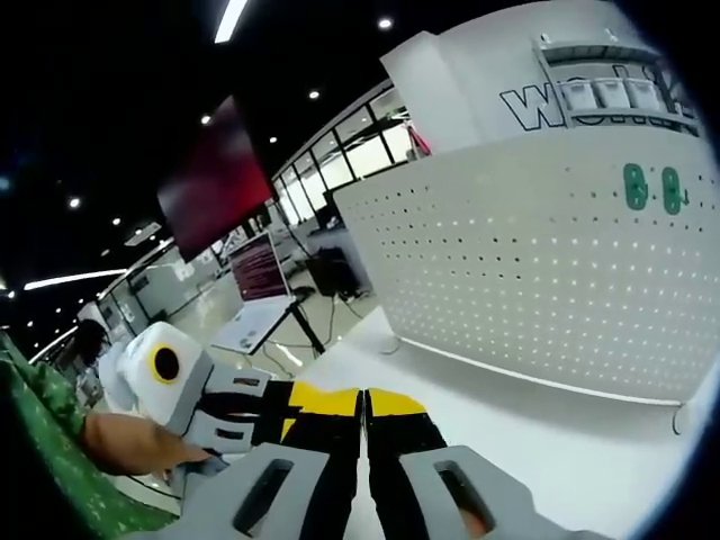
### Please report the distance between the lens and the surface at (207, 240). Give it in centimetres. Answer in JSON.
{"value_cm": 69.0}

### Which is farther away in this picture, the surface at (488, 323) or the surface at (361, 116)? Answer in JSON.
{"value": "surface at (361, 116)"}

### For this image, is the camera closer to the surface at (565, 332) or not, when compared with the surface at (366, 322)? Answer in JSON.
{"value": true}

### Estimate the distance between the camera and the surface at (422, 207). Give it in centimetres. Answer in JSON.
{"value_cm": 31.2}

